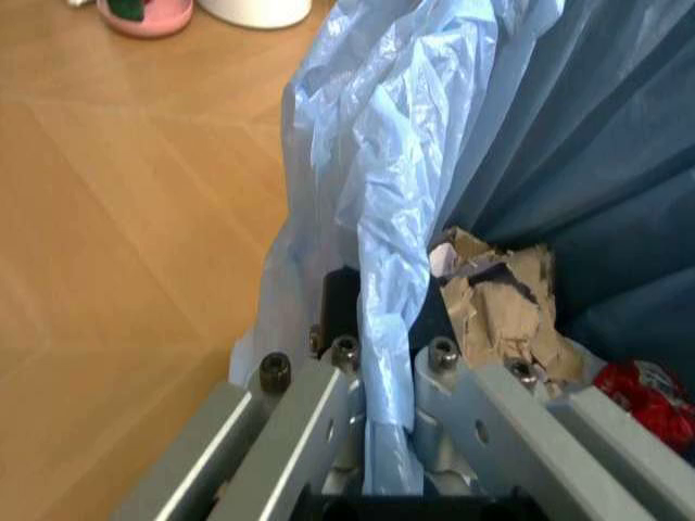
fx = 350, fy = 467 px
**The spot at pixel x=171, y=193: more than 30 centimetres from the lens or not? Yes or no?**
yes

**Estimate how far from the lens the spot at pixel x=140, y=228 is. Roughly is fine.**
It's about 56 centimetres away.

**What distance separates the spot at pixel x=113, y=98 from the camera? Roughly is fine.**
Depth: 69 centimetres.

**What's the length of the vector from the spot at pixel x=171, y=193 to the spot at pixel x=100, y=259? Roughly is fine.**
roughly 14 centimetres

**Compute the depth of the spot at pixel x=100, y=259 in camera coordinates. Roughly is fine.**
It's about 52 centimetres away.

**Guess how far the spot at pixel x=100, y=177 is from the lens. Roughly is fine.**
The camera is 60 centimetres from the spot at pixel x=100, y=177.

